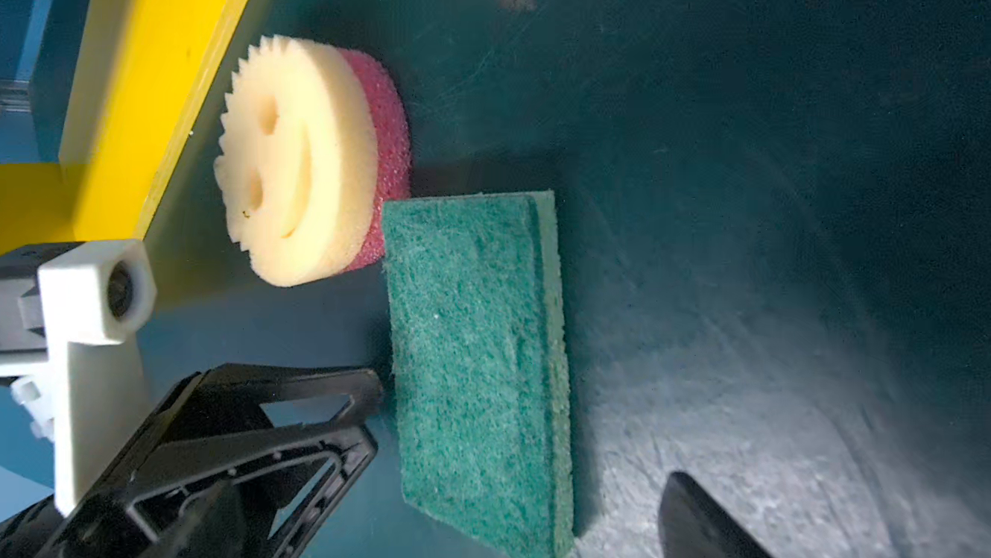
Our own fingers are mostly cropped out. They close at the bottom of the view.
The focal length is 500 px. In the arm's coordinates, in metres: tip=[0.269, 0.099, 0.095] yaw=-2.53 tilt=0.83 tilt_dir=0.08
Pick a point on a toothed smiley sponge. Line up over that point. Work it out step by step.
Toothed smiley sponge: at (314, 143)
Where the gripper would land: (625, 365)
Gap right in the picture ≈ -0.109 m
Gap up in the picture ≈ 0.068 m
Picture right, in the arm's axes = (cos(yaw), sin(yaw)) = (cos(-2.53), sin(-2.53)) = (-0.819, -0.574)
Picture up, in the arm's axes = (-sin(yaw), cos(yaw)) = (0.574, -0.819)
Move = gap right × picture right + gap up × picture up = -0.109 × (-0.819, -0.574) + 0.068 × (0.574, -0.819) = (0.128, 0.007) m
Goal = tip + move = (0.269, 0.099) + (0.128, 0.007) = (0.397, 0.106) m
Distance to move = √(0.128² + 0.007²) = 0.128 m
Lined up to begin with (within 0.02 m)? 0.128 ≥ 0.02, so no
